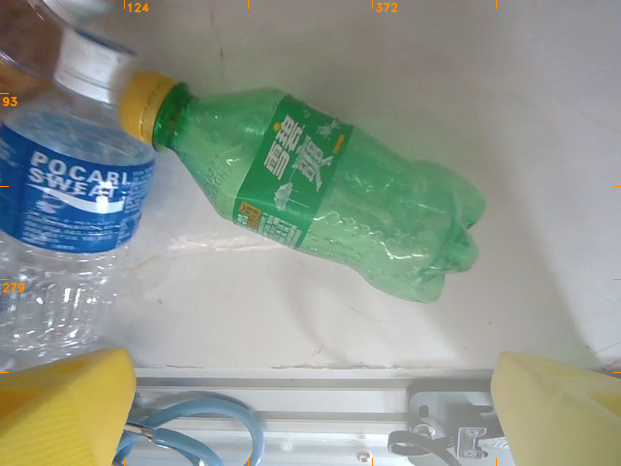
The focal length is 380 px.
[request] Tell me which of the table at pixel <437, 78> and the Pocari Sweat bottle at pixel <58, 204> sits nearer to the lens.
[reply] the Pocari Sweat bottle
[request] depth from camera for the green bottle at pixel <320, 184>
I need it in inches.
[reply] 5.7in
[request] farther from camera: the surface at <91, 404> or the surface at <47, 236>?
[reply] the surface at <47, 236>
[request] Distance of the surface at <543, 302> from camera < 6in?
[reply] no
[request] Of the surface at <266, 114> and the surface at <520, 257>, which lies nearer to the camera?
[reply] the surface at <266, 114>
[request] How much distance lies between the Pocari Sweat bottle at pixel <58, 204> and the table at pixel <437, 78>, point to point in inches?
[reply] 7.0in
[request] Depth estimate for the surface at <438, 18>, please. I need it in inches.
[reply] 6.7in
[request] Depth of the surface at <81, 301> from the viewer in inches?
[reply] 7.5in
